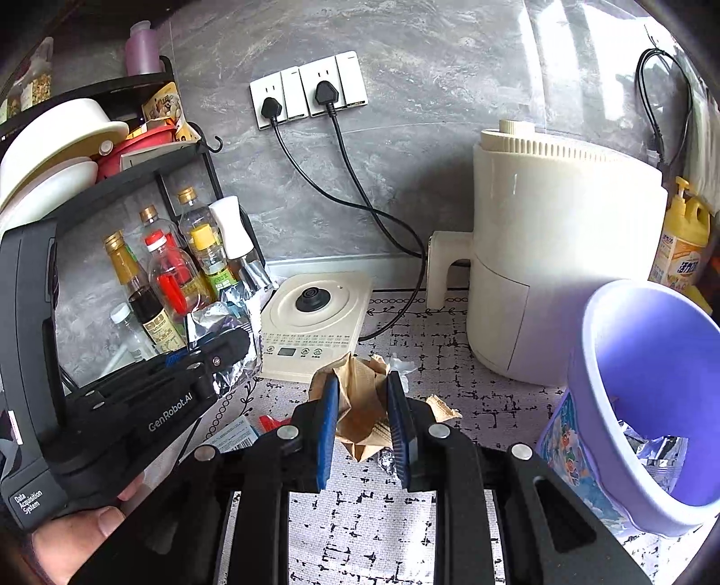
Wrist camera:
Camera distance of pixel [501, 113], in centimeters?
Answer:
Around 27.5 cm
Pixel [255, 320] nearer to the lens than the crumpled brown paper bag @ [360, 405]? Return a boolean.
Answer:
False
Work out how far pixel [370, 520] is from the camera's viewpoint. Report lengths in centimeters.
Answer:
Around 19.6 cm
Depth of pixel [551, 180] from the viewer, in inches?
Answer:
Around 5.6 in
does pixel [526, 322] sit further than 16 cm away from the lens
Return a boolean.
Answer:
True
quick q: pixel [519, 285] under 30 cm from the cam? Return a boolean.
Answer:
True
